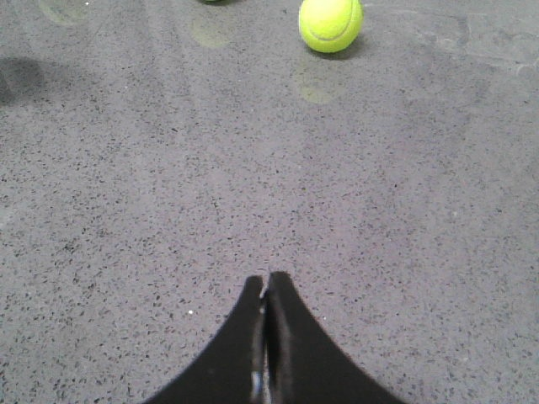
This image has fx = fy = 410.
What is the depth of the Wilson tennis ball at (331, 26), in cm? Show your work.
True size ≈ 6.4 cm
Edges: (299, 26), (360, 26)
Apparent size = 360 - 299 = 61 px
Depth = focal length × true size / apparent size = 410 × 6.4 / 61 = 43.0 cm
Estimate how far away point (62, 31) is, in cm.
45.8
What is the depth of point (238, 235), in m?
0.289
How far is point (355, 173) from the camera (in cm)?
33.7
